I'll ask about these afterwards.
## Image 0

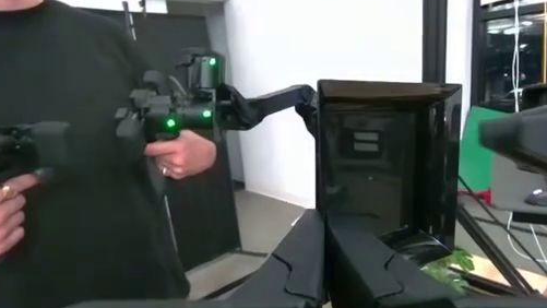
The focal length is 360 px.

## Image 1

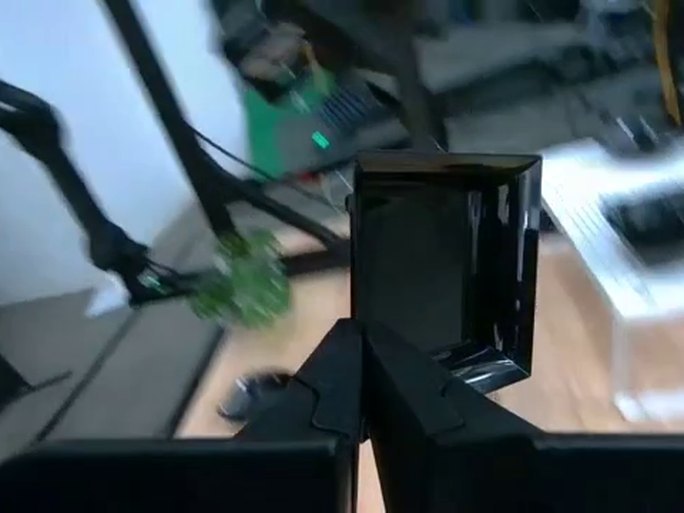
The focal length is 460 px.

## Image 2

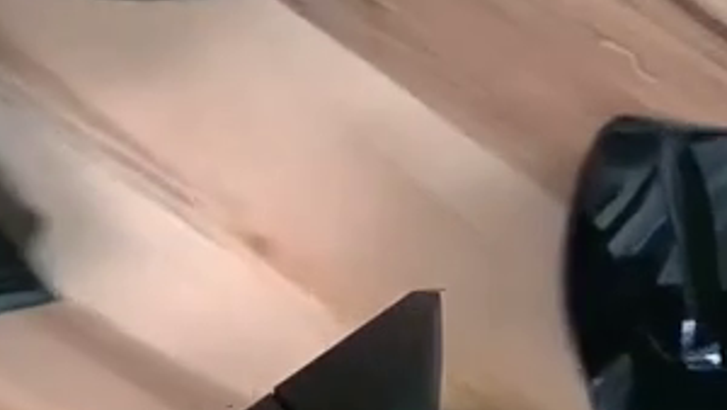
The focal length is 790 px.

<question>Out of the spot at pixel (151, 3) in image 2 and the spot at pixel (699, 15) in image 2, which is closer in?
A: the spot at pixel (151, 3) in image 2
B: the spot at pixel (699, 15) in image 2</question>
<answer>B</answer>
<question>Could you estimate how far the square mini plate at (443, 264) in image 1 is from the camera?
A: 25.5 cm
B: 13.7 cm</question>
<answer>B</answer>
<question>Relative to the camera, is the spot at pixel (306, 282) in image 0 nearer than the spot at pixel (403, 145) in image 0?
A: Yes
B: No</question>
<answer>A</answer>
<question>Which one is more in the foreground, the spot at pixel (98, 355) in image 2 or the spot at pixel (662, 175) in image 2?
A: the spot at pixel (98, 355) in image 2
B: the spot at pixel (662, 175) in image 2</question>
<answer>B</answer>
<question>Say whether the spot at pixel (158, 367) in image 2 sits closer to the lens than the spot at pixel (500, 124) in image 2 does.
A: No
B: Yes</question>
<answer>A</answer>
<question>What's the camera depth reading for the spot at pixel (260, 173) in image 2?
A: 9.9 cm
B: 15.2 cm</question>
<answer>B</answer>
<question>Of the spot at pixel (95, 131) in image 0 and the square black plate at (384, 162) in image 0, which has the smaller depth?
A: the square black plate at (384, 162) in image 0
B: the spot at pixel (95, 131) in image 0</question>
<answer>A</answer>
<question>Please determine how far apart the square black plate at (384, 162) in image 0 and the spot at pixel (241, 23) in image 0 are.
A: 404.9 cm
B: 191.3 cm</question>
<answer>A</answer>
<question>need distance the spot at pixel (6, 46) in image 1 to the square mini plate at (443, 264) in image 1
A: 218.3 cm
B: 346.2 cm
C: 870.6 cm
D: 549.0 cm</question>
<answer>B</answer>
